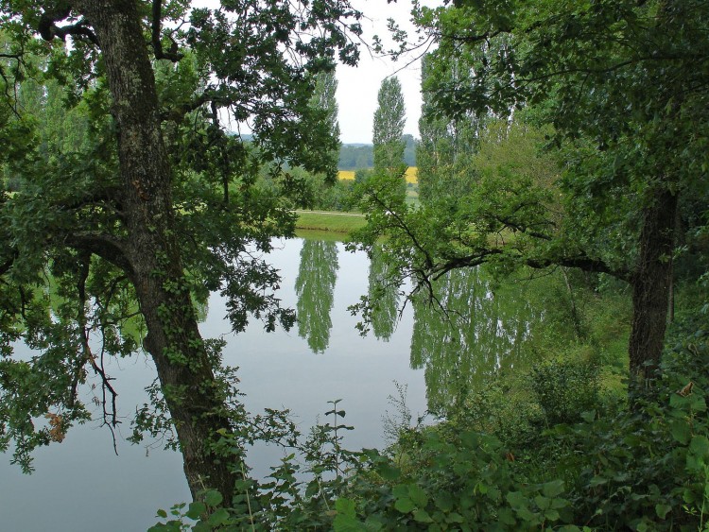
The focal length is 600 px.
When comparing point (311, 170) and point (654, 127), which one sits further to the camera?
point (311, 170)

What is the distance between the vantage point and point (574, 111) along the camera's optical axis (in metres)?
5.30

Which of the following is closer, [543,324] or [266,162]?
[266,162]

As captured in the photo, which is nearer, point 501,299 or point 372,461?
point 372,461

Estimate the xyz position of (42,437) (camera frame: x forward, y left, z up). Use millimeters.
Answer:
(5754, 3010, -1649)

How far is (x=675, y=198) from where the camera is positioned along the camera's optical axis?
6379 millimetres

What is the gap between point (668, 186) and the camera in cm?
521

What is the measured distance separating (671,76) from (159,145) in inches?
162

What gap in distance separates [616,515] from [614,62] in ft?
13.9

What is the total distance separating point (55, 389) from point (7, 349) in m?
2.79

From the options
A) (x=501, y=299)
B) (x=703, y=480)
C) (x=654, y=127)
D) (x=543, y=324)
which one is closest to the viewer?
(x=703, y=480)

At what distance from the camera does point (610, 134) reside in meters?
5.53

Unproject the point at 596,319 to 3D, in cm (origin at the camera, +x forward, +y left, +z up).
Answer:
(1454, -590, -131)

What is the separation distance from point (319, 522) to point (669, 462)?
4.80 feet

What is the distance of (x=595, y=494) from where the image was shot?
2627 millimetres

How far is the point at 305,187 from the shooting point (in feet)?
23.8

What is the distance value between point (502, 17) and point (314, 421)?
852 centimetres

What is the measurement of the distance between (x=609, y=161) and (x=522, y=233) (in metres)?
2.17

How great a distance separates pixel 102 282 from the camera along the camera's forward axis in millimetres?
7164

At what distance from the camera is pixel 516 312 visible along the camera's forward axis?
1923 cm

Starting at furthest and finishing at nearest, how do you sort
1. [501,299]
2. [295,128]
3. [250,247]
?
[501,299]
[250,247]
[295,128]

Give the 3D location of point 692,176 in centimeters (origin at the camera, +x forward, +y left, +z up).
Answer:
(489, -277, 74)

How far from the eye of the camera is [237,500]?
2.48m
